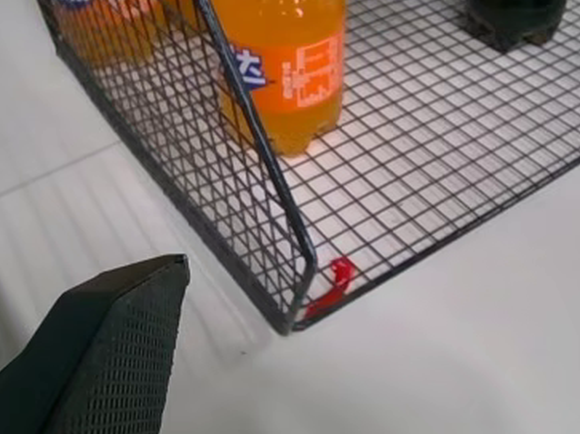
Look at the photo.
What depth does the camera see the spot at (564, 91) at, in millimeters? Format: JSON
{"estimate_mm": 342}

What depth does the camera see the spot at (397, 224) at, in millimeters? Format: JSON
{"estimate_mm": 279}

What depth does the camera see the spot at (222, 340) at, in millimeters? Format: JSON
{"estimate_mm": 243}

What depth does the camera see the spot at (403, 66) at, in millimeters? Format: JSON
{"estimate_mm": 364}

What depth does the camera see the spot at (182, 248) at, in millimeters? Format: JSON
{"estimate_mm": 277}

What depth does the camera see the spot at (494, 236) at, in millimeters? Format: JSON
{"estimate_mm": 270}

